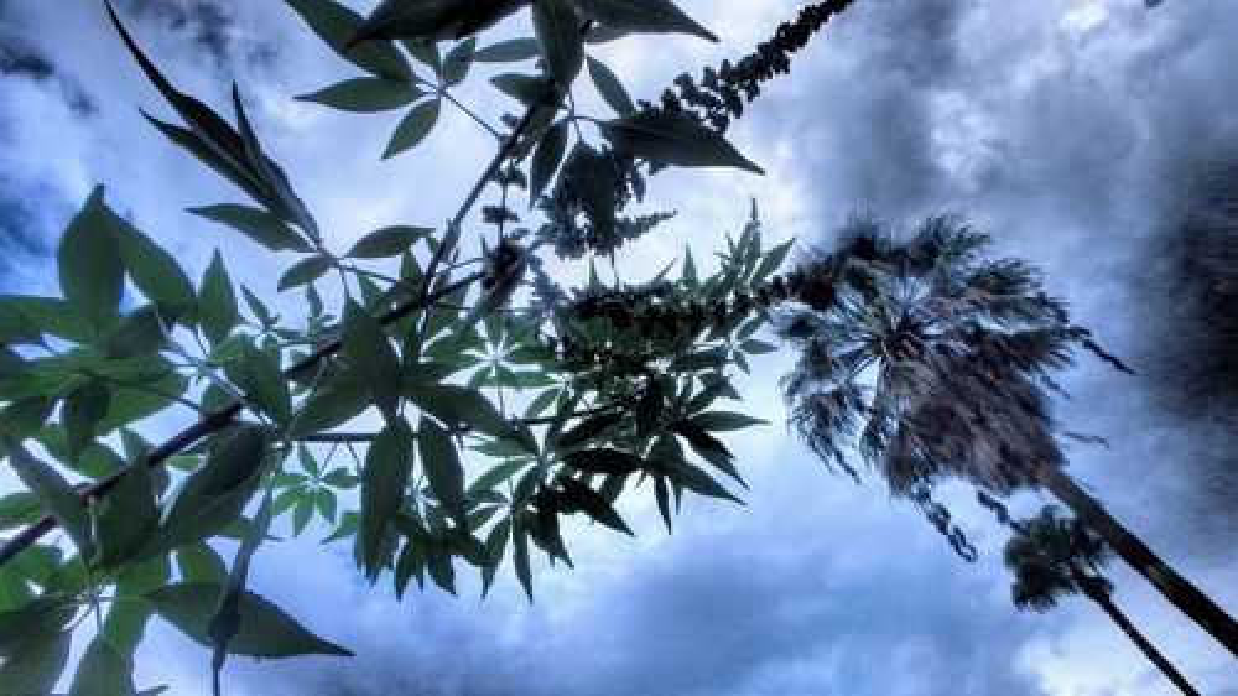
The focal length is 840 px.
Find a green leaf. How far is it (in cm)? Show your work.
Position in the image: (253, 622)
Edges: (147, 595), (350, 655)
Size in the image = sqrt((350 - 147)^2 + (655 - 595)^2) = 212 px
Physical size: about 8.0 cm
Depth = focal length * physical size / size in the image = 840 * 8.0 / 212 = 31.7 cm
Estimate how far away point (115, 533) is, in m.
0.314
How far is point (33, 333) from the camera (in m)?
0.405
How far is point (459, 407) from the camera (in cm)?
43.0
